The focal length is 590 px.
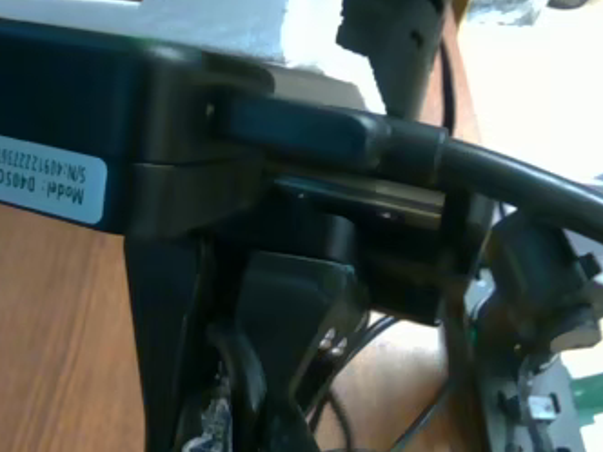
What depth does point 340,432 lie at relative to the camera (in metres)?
0.464

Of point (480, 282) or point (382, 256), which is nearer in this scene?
point (382, 256)

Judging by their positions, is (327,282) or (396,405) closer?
(327,282)

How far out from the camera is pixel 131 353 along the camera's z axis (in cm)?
48.3

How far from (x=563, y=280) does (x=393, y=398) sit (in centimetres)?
17.6

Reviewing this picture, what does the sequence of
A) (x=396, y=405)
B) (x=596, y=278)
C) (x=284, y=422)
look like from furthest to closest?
1. (x=396, y=405)
2. (x=596, y=278)
3. (x=284, y=422)

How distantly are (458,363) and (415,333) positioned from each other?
0.043 meters

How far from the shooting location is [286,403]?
0.085 metres

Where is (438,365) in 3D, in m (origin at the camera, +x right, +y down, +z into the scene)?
(0.113, 0.116, 0.502)

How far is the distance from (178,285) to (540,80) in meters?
2.098

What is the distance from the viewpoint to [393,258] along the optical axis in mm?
154

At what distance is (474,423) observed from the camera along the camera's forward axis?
1.543 feet

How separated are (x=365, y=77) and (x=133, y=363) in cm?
39.2

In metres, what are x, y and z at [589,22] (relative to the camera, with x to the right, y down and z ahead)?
(1.047, -0.744, 2.195)

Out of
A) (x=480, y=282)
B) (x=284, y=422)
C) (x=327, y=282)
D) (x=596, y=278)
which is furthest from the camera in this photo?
(x=480, y=282)

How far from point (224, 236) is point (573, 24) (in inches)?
94.14

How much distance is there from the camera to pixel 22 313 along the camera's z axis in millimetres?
493

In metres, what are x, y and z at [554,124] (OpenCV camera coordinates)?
(0.791, -0.320, 1.892)

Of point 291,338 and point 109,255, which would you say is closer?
point 291,338

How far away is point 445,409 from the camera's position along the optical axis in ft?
1.586

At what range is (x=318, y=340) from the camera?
0.433 ft

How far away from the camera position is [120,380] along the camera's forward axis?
469 millimetres

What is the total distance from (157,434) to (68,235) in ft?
1.454
